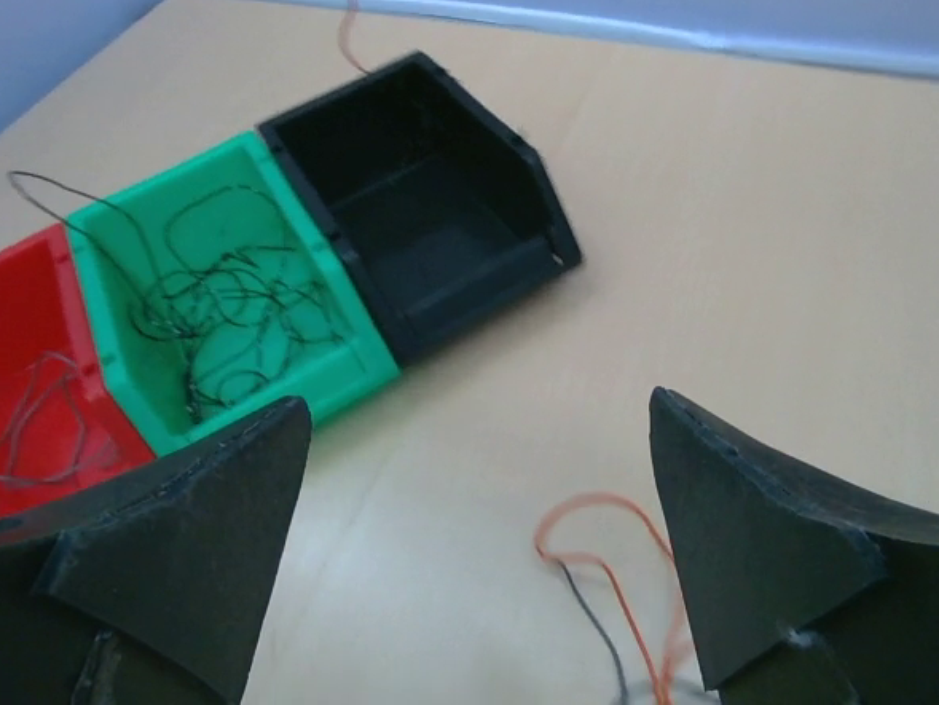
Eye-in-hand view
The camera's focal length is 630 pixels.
**Question:** Which way should I slide the picture under the crop box to centre the green plastic bin located at column 225, row 307, left or right? Format: JSON
**Answer:** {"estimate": "right"}

**Question:** Would you be wrong to say the green plastic bin located at column 225, row 307 is in neither the centre nor the left of the picture? Format: JSON
**Answer:** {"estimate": "yes"}

